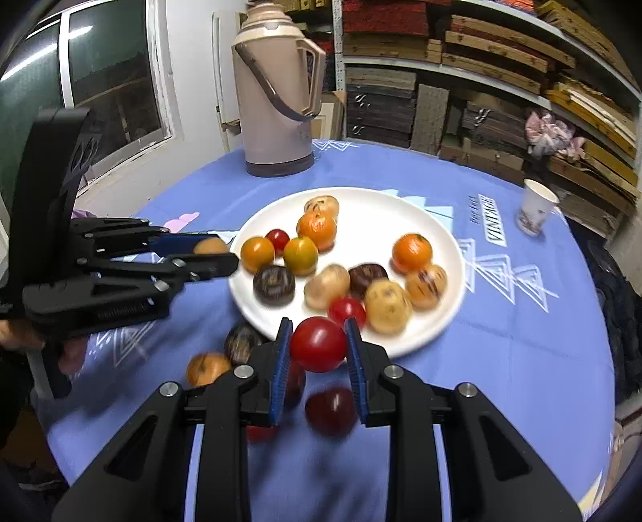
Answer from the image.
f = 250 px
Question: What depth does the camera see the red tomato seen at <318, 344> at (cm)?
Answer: Approx. 10.5 cm.

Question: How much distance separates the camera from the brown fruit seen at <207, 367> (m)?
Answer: Approx. 0.170 m.

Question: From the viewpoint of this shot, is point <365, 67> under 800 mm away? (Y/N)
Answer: N.

